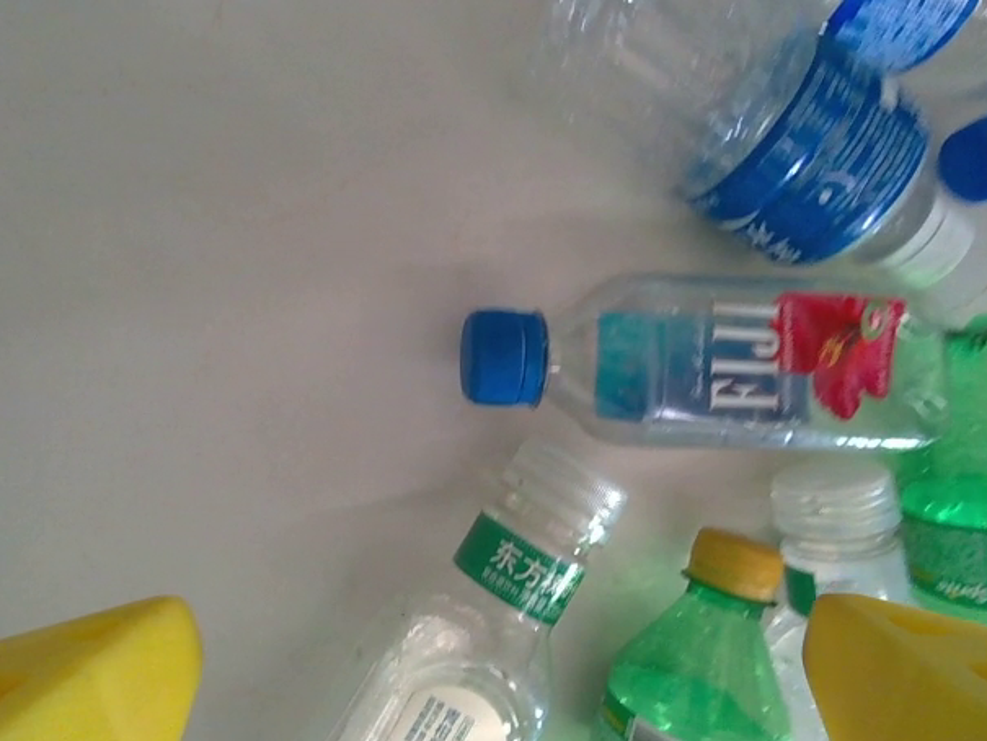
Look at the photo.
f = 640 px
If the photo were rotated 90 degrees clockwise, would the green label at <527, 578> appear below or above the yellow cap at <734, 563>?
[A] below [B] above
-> B
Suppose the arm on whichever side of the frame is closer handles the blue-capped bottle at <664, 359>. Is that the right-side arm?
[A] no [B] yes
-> B
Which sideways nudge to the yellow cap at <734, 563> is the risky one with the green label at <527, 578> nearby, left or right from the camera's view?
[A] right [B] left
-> B
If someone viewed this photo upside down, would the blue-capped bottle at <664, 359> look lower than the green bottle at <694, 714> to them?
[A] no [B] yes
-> B
